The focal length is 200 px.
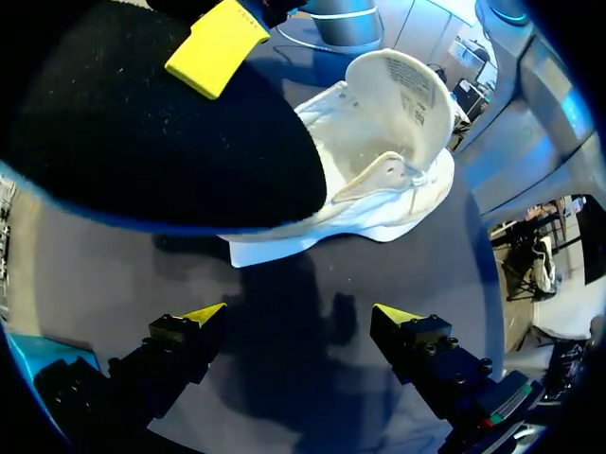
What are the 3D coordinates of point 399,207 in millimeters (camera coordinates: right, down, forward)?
(85, -21, 158)

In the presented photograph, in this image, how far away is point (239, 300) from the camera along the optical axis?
0.17m

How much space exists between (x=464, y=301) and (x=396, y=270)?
5.14 inches

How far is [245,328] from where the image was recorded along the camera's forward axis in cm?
16.6

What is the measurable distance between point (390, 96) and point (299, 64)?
0.34 m

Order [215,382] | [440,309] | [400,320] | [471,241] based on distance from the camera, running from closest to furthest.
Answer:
[400,320]
[215,382]
[440,309]
[471,241]

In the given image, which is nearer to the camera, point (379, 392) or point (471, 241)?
point (379, 392)

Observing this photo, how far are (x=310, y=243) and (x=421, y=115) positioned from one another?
0.14m

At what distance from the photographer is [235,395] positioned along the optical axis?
14.1 centimetres

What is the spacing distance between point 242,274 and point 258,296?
0.084 feet

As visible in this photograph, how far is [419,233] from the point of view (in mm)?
214

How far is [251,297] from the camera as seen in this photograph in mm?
175

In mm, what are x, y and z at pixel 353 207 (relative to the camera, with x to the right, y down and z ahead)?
(31, -14, 117)

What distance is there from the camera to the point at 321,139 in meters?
0.16

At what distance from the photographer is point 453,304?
0.625 feet

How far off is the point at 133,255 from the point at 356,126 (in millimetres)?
269

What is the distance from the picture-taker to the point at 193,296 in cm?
16.9

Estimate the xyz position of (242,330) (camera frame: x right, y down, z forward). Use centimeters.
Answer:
(-5.4, 9.2, 16.5)

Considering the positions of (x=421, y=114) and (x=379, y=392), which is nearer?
(x=421, y=114)

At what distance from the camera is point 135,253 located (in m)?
0.17

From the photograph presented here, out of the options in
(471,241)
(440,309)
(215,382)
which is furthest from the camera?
(471,241)

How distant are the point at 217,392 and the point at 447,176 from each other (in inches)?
13.26

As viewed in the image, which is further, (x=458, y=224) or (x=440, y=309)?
(x=458, y=224)
